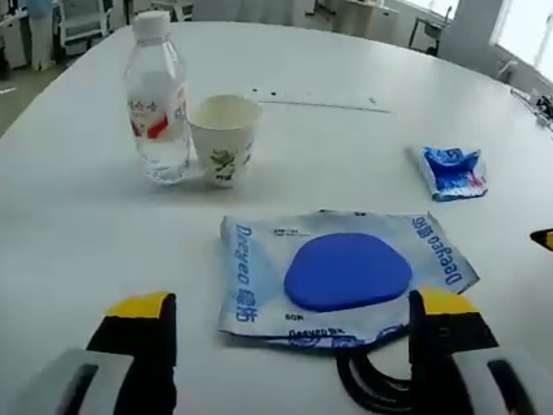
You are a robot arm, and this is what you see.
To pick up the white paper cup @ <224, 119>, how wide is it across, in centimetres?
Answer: Roughly 5.8 centimetres
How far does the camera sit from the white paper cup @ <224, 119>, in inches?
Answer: Roughly 11.0 inches
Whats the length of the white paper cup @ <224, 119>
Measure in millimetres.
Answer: Roughly 91 millimetres
